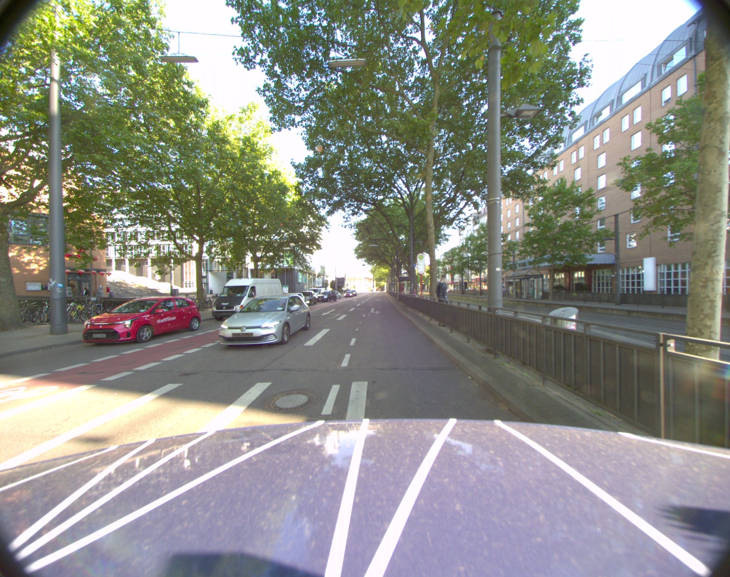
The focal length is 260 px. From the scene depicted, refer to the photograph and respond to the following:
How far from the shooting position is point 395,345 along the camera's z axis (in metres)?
7.58

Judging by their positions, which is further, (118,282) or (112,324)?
(118,282)

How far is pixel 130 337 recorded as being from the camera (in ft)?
26.0

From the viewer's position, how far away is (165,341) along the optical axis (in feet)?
30.5

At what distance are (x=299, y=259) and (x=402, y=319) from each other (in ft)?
79.6

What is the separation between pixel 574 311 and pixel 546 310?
5.09ft

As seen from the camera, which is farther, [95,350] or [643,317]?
[643,317]

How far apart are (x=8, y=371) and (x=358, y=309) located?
55.3 ft

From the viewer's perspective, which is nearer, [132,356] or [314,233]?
[132,356]

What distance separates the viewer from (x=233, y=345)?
676 cm

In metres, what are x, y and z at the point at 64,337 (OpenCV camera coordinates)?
(-10.98, 1.65, 9.31)

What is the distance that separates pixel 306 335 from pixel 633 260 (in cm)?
3843

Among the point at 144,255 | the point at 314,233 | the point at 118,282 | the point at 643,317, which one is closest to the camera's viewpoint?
the point at 643,317

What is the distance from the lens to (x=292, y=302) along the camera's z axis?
9.07m

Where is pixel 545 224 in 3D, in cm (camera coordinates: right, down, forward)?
(1540, -578, 2209)

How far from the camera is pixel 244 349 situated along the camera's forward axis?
22.0 ft

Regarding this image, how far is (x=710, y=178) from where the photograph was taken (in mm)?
2111

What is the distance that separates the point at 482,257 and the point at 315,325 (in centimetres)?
3419

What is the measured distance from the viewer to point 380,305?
81.5 ft

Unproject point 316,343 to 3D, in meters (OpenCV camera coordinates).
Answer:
(-1.58, 1.65, 8.15)

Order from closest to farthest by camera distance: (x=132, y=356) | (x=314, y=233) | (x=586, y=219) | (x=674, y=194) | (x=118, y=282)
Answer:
1. (x=132, y=356)
2. (x=674, y=194)
3. (x=586, y=219)
4. (x=314, y=233)
5. (x=118, y=282)

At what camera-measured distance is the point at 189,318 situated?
10.5 meters

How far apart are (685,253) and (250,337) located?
37867mm
